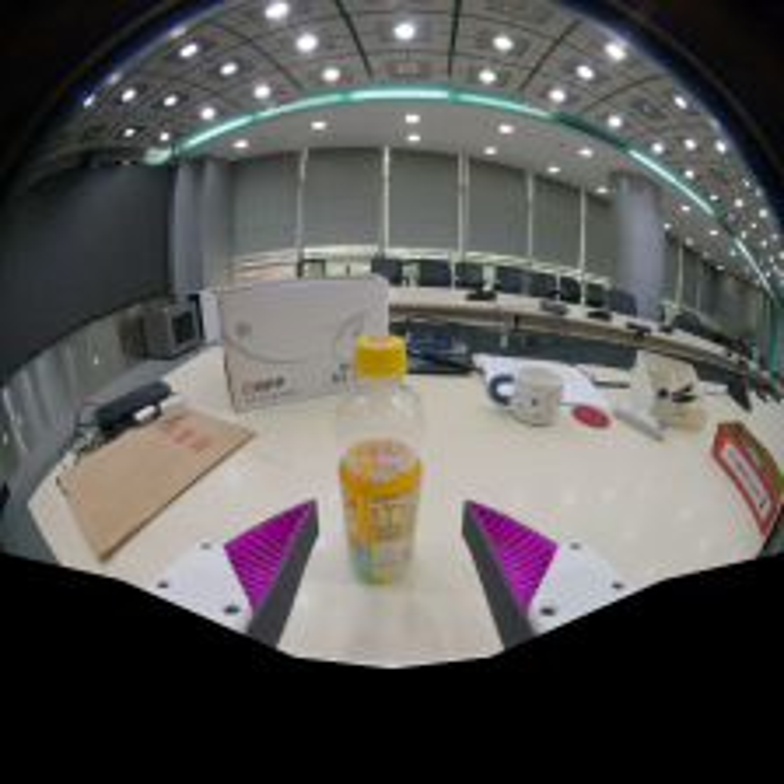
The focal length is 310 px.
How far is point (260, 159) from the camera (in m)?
3.675
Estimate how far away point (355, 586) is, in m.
0.237
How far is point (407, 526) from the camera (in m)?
0.215
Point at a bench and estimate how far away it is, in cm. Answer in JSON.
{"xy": [596, 491], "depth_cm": 33.4}
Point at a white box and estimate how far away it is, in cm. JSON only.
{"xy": [295, 344], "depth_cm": 51.4}
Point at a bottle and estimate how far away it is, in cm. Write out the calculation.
Position in the image: (379, 467)
Opposite edges: (341, 458), (418, 458)
Size in the image = 418 - 341 = 77 px
True size ≈ 5.0 cm
Distance = focal length · true size / size in the image = 310 · 5.0 / 77 = 20.1 cm
